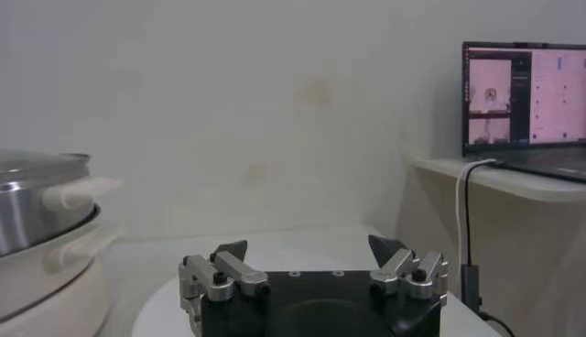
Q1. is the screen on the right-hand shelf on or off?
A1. It's on and showing some windows.

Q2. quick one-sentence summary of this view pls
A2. A dark gripper with metal jaws sits in front of a rounded white surface by a plain wall, with stacked pots on the left and a laptop on a shelf to the right.

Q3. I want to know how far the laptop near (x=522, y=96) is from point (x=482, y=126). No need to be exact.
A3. 0.13 metres.

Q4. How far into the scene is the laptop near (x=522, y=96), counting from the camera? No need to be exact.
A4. 0.73 metres.

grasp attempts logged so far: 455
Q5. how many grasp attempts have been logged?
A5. 455 grasp attempts

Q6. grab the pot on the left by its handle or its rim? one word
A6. Handle

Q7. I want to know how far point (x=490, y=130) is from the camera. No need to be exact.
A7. 0.72 metres.

